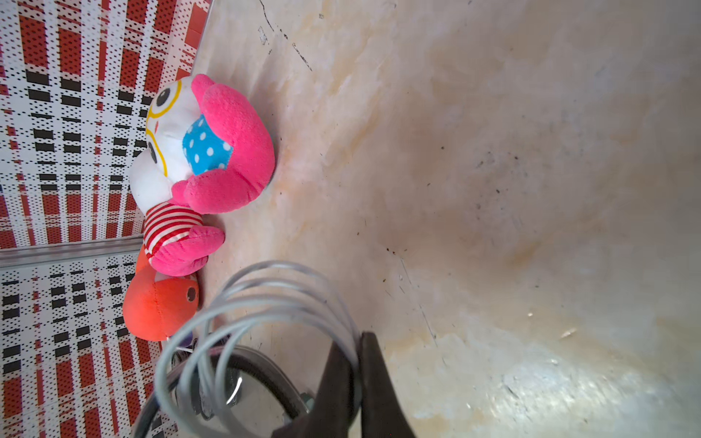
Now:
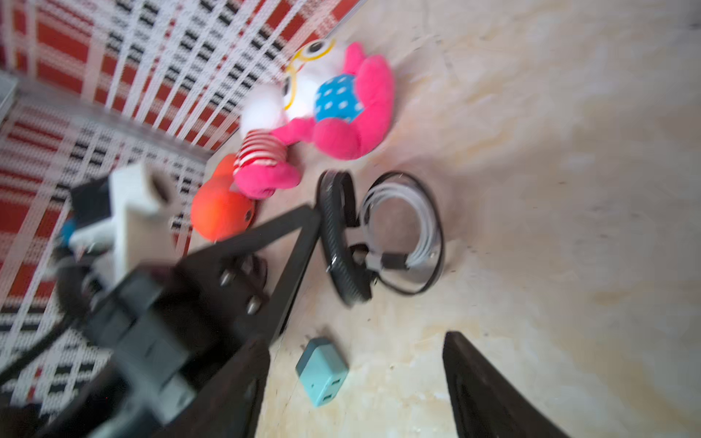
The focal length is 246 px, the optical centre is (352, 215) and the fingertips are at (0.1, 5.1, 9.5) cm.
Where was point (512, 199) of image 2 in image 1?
[406, 184]
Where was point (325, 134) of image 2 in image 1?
[199, 194]
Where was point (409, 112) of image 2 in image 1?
[288, 123]
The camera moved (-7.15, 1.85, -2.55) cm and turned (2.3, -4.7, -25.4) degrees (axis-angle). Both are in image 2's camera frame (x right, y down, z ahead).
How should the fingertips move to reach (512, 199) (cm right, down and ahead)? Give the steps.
Same point in image 1: (406, 184)
Lens distortion: small
Without the rotation = (406, 184) rotated by (-2.3, 4.7, 25.4) degrees = (433, 224)
Disparity in x = 433 - 512 = -79 px
Pixels from centre = 433 - 352 = 81 px
Depth = (focal length * move right - pixels from centre * move ahead) / disparity = (246 * (-7.15) - 81 * (-2.55)) / (-79) = (-1758.9 - (-206.55)) / (-79) = -1552.35 / (-79) = 19.6 cm
Right of the camera = (x - centre x) * depth / focal length = (512 - 352) * 19.6 / 246 = 12.7 cm
Down from the camera = (y - centre y) * depth / focal length = (199 - 215) * 19.6 / 246 = -1.3 cm
From the fingertips = (right, down, depth) - fingertips = (12.7, -1.3, 19.6) - (0.1, 5.1, 9.5) = (12.6, -6.4, 10.1) cm
Between the fingers? no
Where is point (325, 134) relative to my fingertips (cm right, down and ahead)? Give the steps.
Same point in image 1: (199, 194)
Lens distortion: small
Without the rotation = (199, 194) rotated by (-2.3, 4.7, 25.4) degrees = (246, 148)
Disparity in x = 246 - 325 = -79 px
Pixels from centre = 246 - 352 = -106 px
Depth = (focal length * move right - pixels from centre * move ahead) / disparity = (246 * (-7.15) - (-106) * (-2.55)) / (-79) = (-1758.9 - 270.3) / (-79) = -2029.2 / (-79) = 25.7 cm
Right of the camera ~ -2.8 cm
Down from the camera ~ -7.9 cm
From the fingertips = (right, down, depth) - fingertips = (-2.8, -7.9, 25.7) - (0.1, 5.1, 9.5) = (-2.9, -13.0, 16.2) cm
Between the fingers? no
